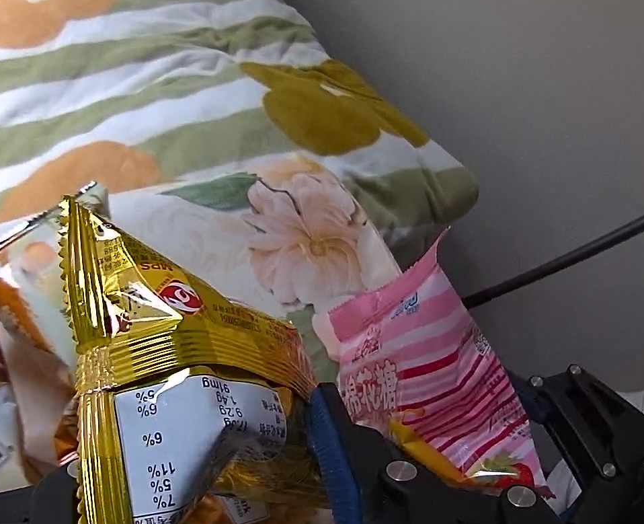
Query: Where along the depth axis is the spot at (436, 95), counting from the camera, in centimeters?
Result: Around 73.0 centimeters.
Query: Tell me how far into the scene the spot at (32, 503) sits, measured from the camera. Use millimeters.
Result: The depth is 53 millimeters.
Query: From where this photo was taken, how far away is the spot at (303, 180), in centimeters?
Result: 28.5 centimeters.
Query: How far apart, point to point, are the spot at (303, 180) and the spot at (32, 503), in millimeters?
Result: Approximately 256 millimeters.
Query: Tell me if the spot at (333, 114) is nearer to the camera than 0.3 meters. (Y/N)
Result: N
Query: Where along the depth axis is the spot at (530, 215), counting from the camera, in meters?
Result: Close to 0.654 meters.
